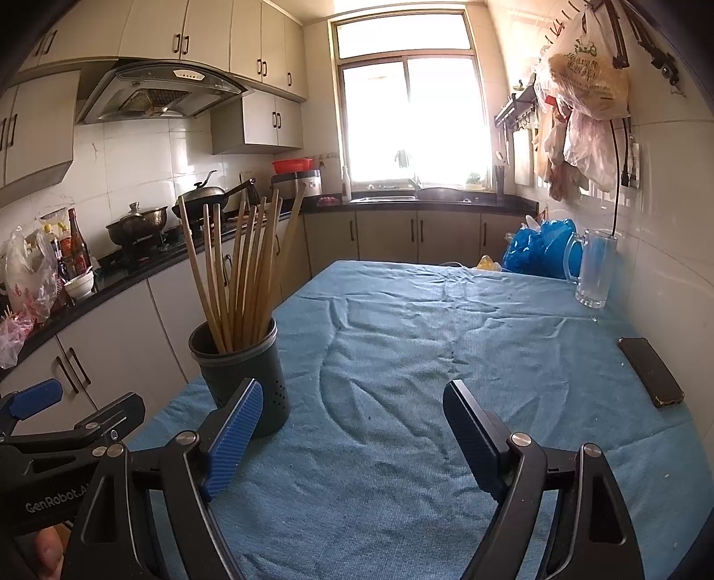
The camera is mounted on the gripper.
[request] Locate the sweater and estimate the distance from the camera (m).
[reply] Not in the image
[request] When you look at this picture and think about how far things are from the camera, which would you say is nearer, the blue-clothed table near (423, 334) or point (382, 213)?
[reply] The blue-clothed table near (423, 334)
